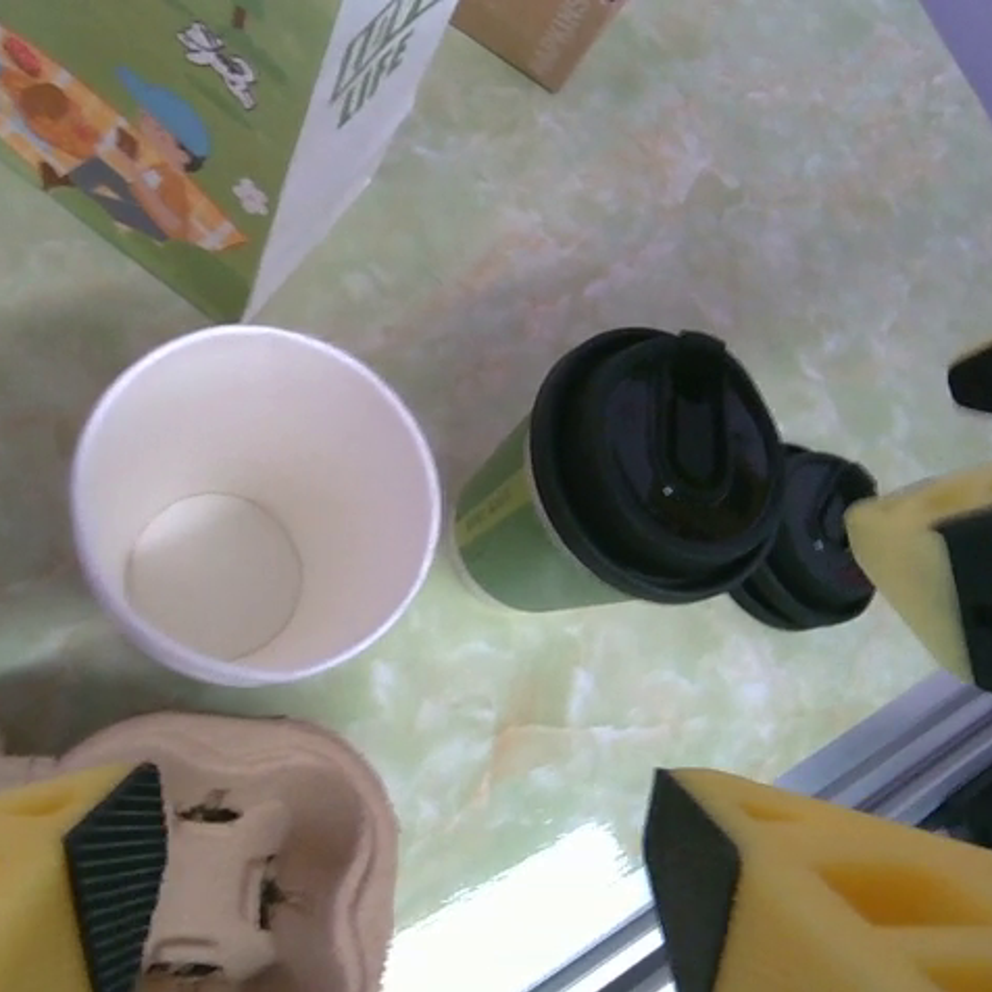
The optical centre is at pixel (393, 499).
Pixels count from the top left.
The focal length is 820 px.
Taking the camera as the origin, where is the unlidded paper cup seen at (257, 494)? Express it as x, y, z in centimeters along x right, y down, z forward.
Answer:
-4.9, -0.2, 29.7
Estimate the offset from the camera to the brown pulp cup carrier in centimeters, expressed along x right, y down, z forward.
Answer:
-3.8, 13.1, 26.4
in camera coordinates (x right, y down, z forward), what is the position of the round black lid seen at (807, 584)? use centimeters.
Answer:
18.4, 3.8, 36.3
